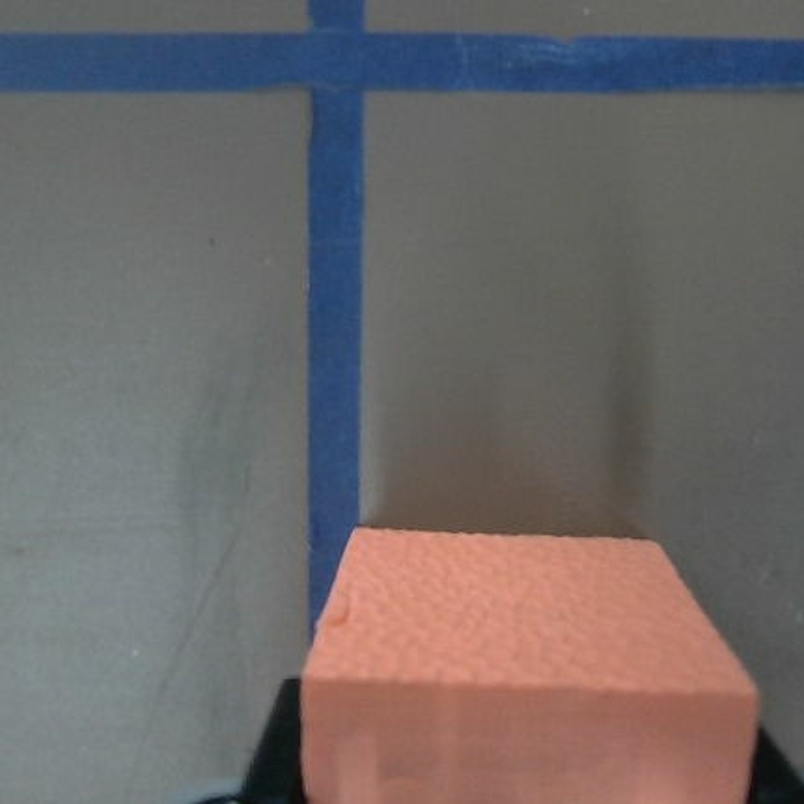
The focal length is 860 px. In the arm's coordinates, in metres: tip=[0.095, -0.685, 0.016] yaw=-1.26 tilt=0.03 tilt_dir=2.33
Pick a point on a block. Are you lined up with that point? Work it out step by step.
Block: at (513, 693)
Going straight down, the gripper lands at: (499, 684)
Gap right in the image ≈ -0.002 m
Gap up in the image ≈ 0.028 m
Image right, in the arm's axes = (cos(yaw), sin(yaw)) = (cos(-1.26), sin(-1.26)) = (0.306, -0.952)
Image up, in the arm's axes = (-sin(yaw), cos(yaw)) = (0.952, 0.306)
Move = gap right × image right + gap up × image up = -0.002 × (0.306, -0.952) + 0.028 × (0.952, 0.306) = (0.026, 0.010) m
New position = tip + move = (0.095, -0.685) + (0.026, 0.010) = (0.121, -0.675) m
Distance to move = √(0.026² + 0.010²) = 0.028 m
Lined up (within 0.02 m)? 0.028 ≥ 0.02, so no
